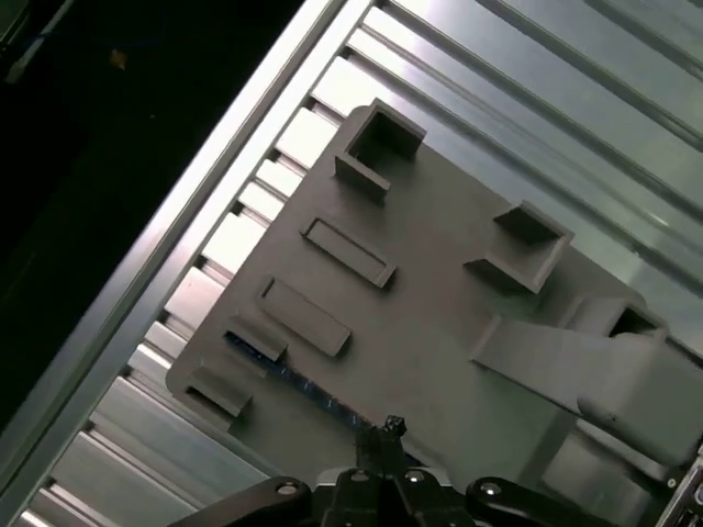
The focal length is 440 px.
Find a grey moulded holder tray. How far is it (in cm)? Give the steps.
Location: (349, 321)
Endpoints: (262, 238), (560, 445)
Apparent size = sqrt((560 - 262)^2 + (445 - 238)^2) = 363 px
True size: about 21.8 cm
Distance from the camera = focal length * true size / apparent size = 440 * 21.8 / 363 = 26.4 cm
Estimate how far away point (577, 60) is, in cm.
27.6
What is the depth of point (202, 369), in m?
0.251
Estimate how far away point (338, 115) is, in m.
0.271
